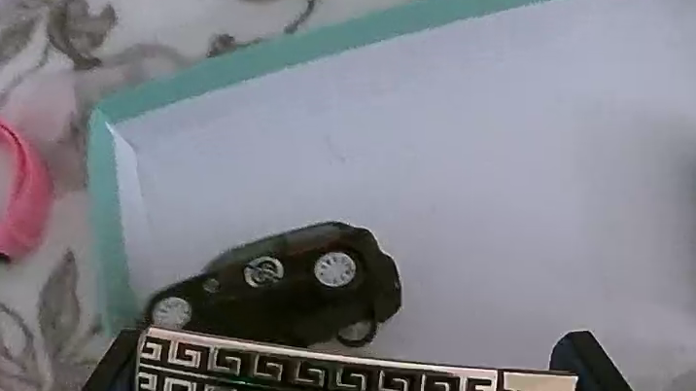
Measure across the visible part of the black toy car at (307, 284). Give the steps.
Real size ≈ 5.9 cm
Edges: (176, 284), (400, 284)
Apparent size = 400 - 176 = 224 px
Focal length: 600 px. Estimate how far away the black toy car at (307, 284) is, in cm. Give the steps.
Depth = focal length × real size / apparent size = 600 × 5.9 / 224 = 15.8 cm
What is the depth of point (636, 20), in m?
0.209
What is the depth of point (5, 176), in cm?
19.9
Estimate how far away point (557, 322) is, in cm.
17.1
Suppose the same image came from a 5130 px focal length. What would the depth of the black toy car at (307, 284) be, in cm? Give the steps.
Depth = focal length × real size / apparent size = 5130 × 5.9 / 224 = 135.1 cm
